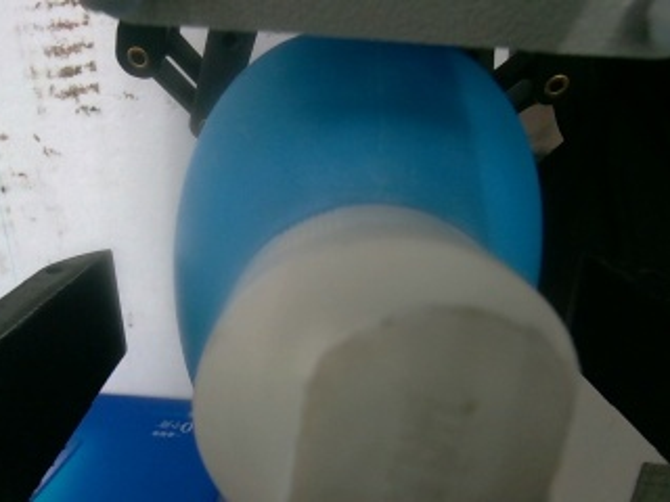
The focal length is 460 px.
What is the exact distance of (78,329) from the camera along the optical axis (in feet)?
0.26

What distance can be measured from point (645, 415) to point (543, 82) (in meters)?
0.07

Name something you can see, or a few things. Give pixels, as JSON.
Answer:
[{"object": "bottle", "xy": [354, 210]}]

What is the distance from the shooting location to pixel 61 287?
75mm

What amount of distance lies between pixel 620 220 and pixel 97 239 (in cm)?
39.3

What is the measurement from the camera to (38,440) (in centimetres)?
6.9

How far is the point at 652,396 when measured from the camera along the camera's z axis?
0.08 m

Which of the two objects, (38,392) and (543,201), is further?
(543,201)

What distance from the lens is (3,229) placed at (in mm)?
272

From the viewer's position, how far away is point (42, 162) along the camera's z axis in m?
0.26

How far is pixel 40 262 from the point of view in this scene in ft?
0.92

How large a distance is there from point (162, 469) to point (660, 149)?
0.43 metres

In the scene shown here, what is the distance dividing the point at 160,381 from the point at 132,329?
0.140ft

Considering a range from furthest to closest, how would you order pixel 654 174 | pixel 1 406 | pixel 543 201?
pixel 543 201, pixel 654 174, pixel 1 406

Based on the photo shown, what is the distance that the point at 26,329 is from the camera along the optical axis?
2.57 inches

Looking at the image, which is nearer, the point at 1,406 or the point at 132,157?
the point at 1,406

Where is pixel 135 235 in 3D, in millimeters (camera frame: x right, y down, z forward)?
(-125, -10, 273)

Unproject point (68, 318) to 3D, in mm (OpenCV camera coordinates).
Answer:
(-47, 12, 77)
